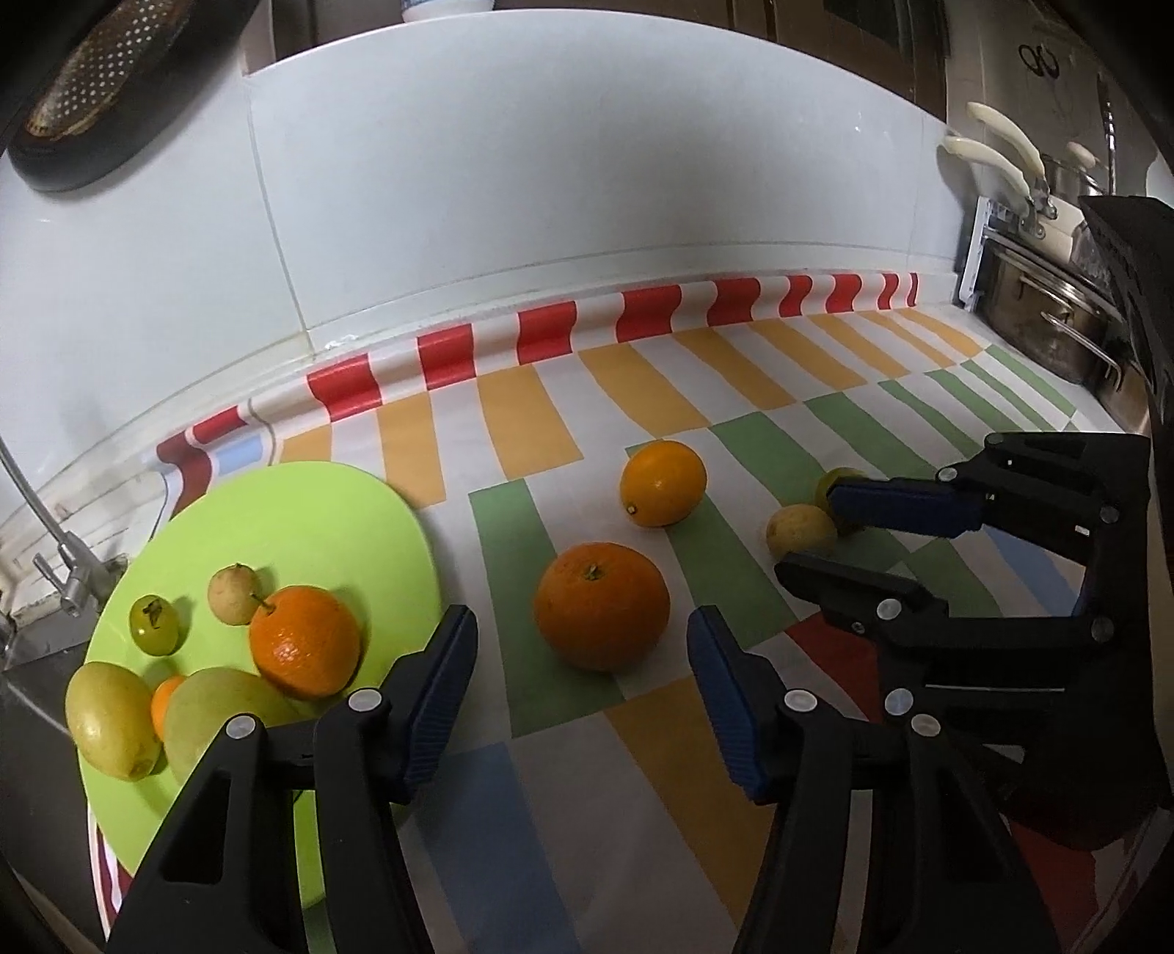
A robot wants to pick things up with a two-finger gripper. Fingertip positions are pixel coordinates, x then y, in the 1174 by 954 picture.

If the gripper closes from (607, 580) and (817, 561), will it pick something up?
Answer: No

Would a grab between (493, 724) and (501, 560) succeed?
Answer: No

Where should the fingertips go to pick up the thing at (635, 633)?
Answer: [[506, 629], [699, 616]]

